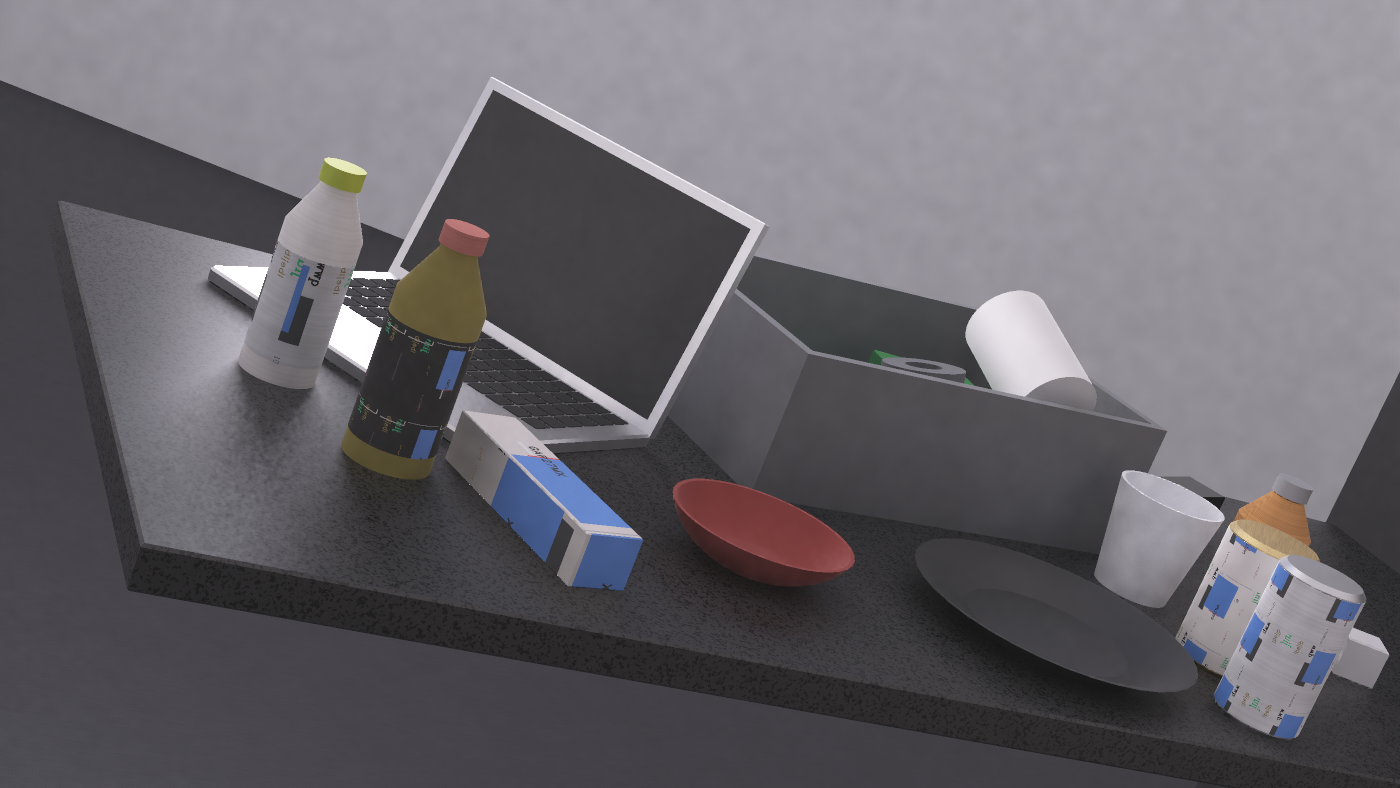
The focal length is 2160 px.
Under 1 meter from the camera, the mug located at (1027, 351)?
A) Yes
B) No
B) No
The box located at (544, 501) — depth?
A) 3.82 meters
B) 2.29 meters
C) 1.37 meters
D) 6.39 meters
C) 1.37 meters
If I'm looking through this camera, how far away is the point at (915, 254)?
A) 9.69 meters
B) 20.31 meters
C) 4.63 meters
C) 4.63 meters
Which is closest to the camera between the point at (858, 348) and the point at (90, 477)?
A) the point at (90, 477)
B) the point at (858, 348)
B) the point at (858, 348)
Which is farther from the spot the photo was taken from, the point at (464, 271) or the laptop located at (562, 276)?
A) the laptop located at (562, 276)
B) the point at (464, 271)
A) the laptop located at (562, 276)
